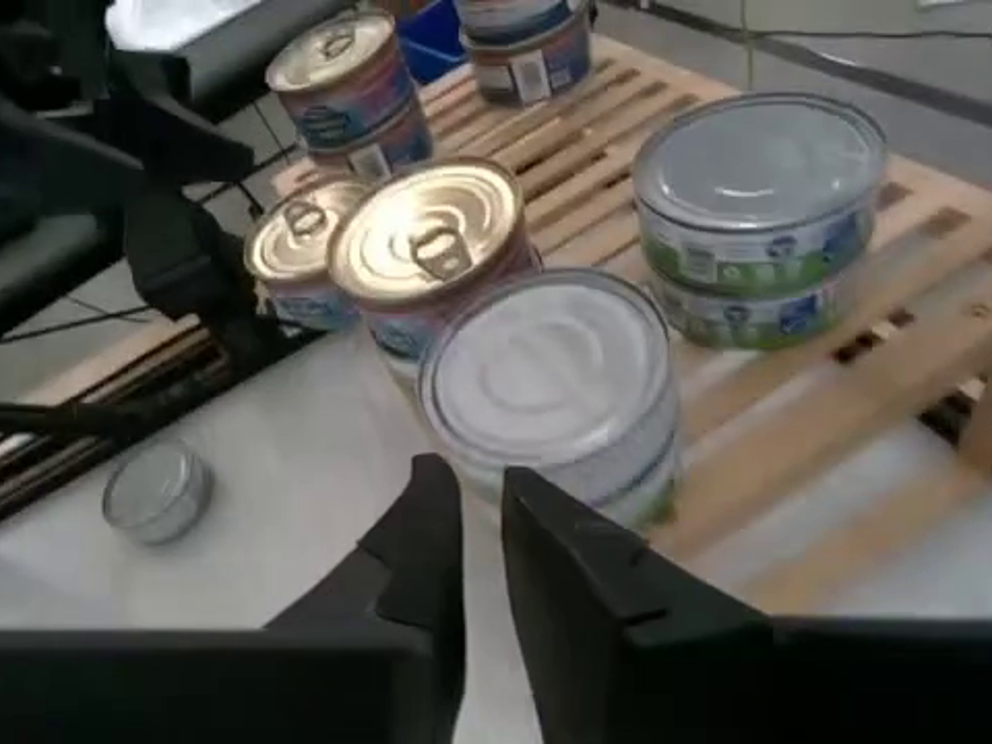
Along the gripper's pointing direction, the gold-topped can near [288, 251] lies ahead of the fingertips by 26.4 cm.
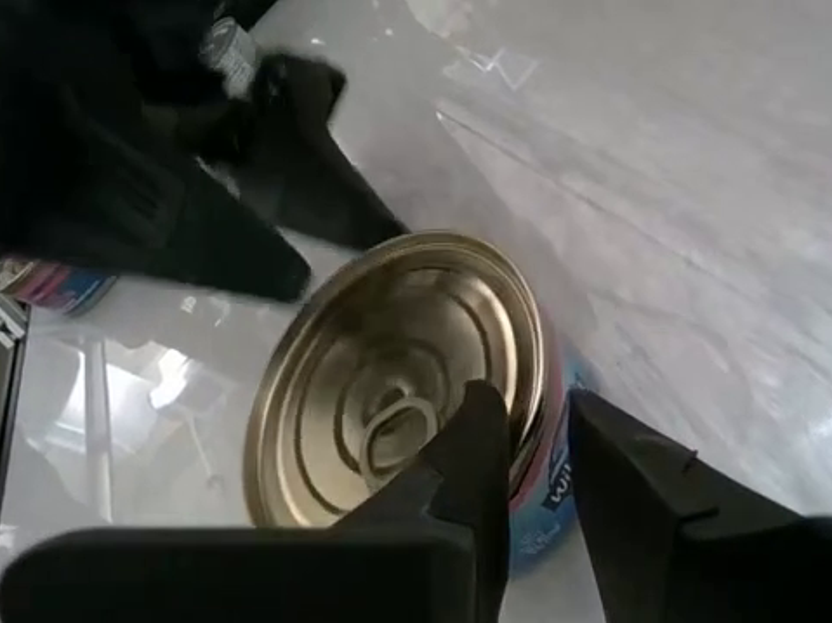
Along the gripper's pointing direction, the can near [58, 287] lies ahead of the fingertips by 19.4 cm.
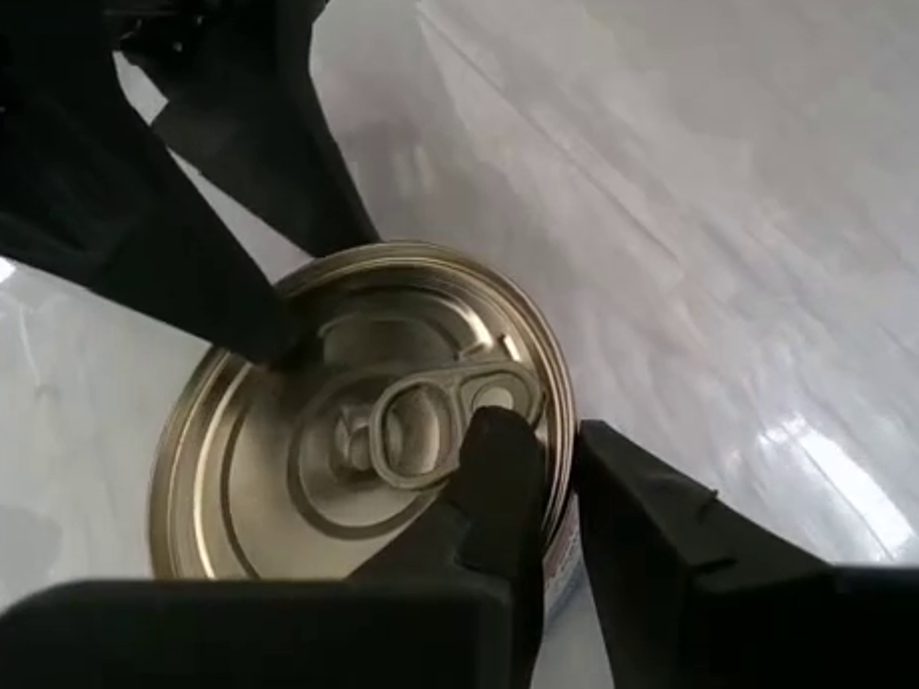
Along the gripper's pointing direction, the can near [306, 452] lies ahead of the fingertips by 1.4 cm.
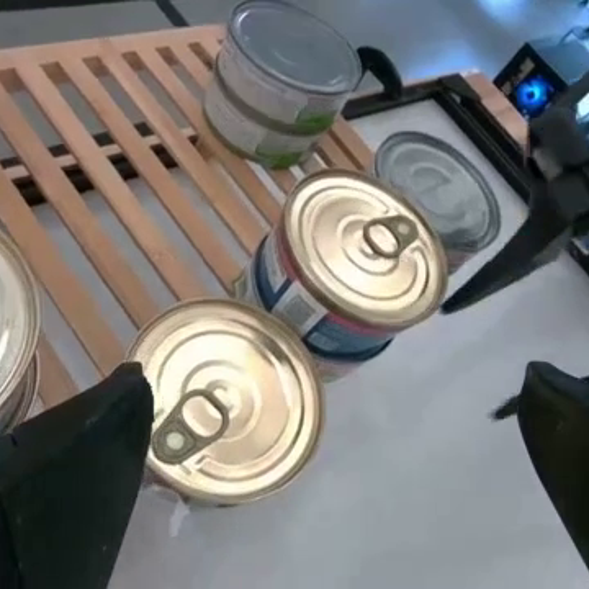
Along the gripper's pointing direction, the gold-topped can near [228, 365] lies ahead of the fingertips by 10.2 cm.
